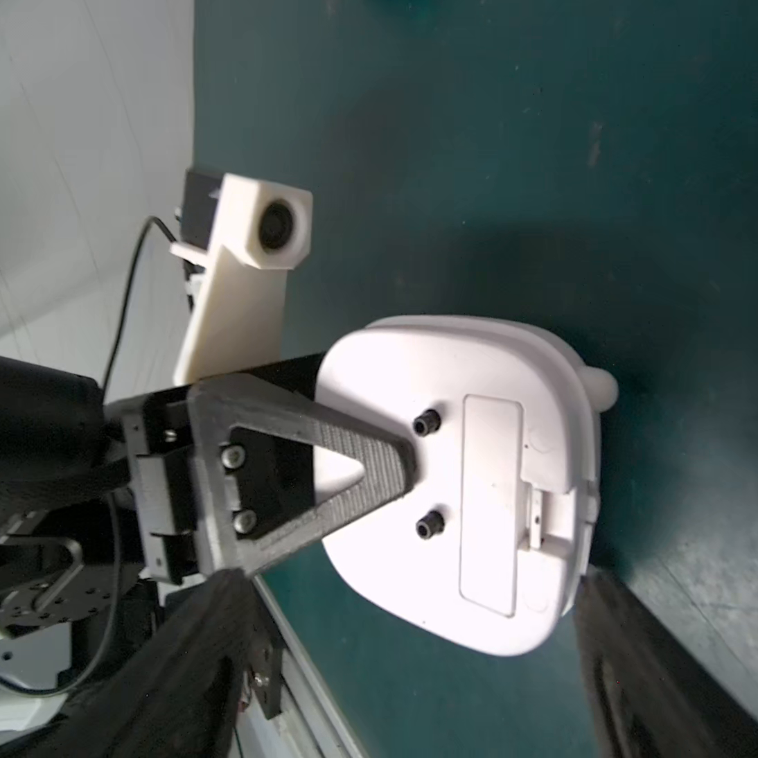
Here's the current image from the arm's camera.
the flat white rectangular cover panel real width ... 0.017 m.
longest extent of the flat white rectangular cover panel ... 0.056 m.
